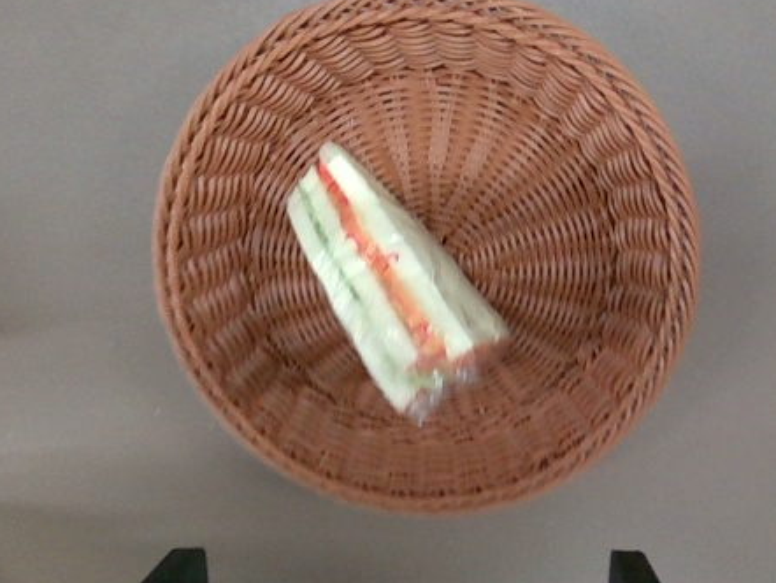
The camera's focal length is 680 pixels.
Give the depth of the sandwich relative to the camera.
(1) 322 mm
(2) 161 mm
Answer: (1) 322 mm
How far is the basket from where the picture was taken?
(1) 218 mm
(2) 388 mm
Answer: (2) 388 mm
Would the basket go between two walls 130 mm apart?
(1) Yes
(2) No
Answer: (2) No
